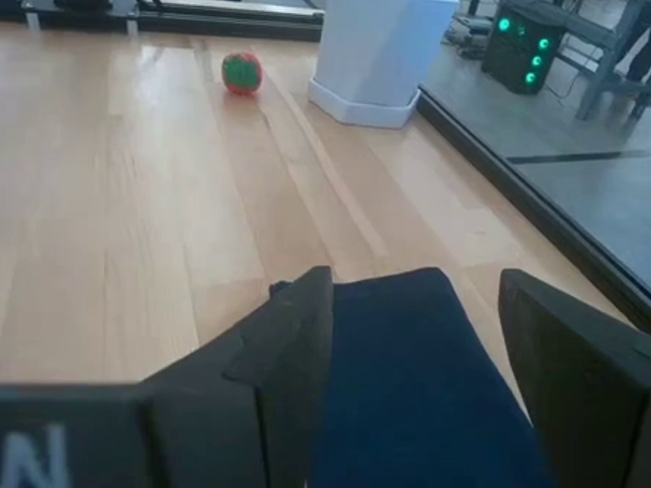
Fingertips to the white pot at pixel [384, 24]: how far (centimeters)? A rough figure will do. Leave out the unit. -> 40
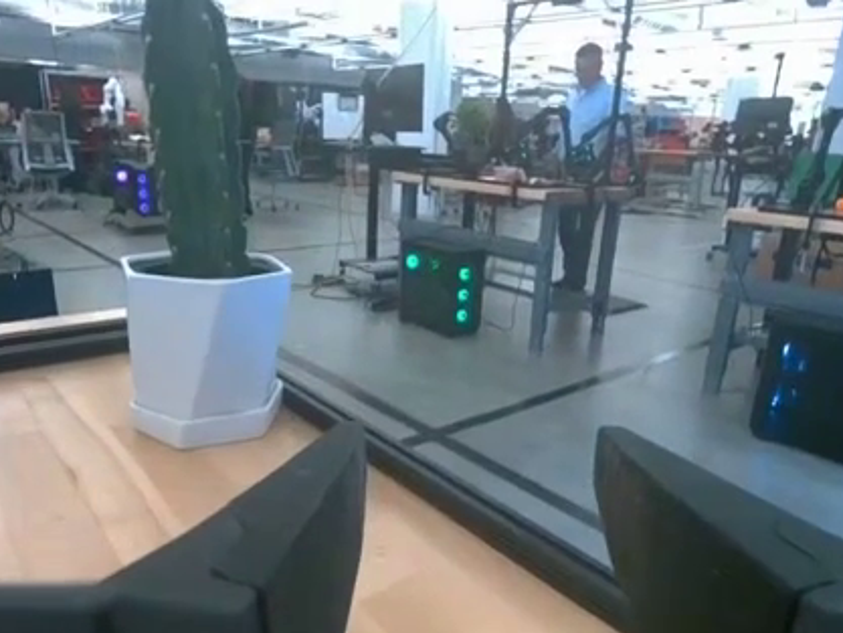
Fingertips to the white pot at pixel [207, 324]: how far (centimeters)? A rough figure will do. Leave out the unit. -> 43
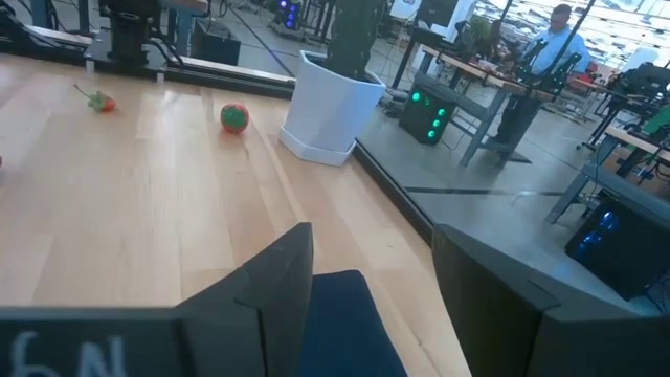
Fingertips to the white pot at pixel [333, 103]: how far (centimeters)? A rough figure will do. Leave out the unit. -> 40
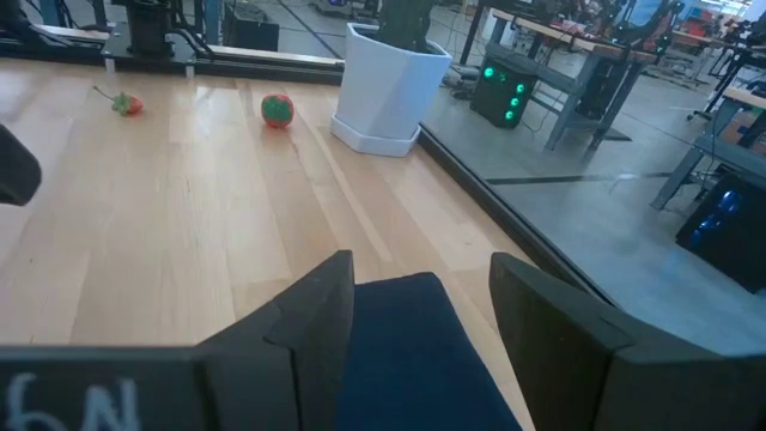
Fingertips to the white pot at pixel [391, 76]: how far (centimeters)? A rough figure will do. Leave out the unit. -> 40
